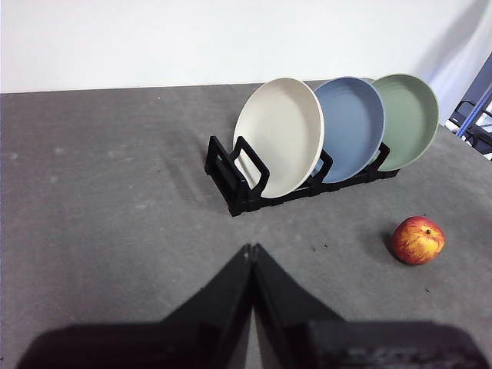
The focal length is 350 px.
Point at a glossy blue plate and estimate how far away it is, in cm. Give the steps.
Position in the image: (350, 127)
Endpoints: (347, 78), (355, 173)
Size in the image = sqrt((355 - 347)^2 + (173 - 78)^2) = 95 px
True size: about 18.1 cm
Distance from the camera = focal length * true size / size in the image = 350 * 18.1 / 95 = 66.7 cm
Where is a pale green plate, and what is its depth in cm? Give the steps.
Position in the image: (407, 119)
Endpoints: (404, 74), (410, 163)
Size in the image = sqrt((410 - 404)^2 + (163 - 74)^2) = 89 px
True size: about 18.1 cm
Distance from the camera = focal length * true size / size in the image = 350 * 18.1 / 89 = 71.2 cm
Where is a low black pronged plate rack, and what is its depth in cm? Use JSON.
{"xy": [239, 185], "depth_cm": 53.0}
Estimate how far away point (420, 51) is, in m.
1.212
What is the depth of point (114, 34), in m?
0.698
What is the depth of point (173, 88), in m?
0.835
